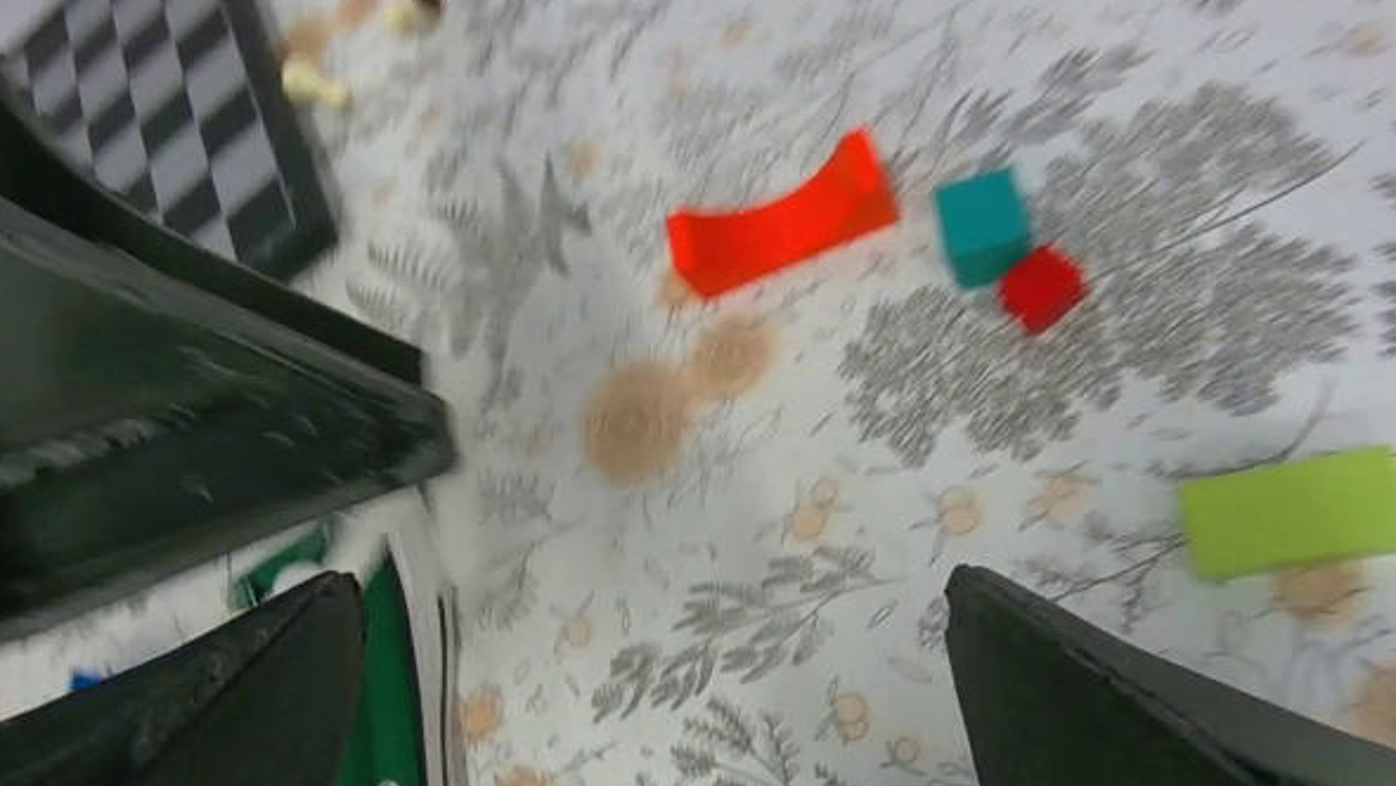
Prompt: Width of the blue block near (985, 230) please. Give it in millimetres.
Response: 24 millimetres

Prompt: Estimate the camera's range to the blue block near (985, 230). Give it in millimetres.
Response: 304 millimetres

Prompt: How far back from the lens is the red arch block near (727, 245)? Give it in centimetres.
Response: 36 centimetres

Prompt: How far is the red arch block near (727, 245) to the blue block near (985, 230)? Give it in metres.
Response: 0.09 metres

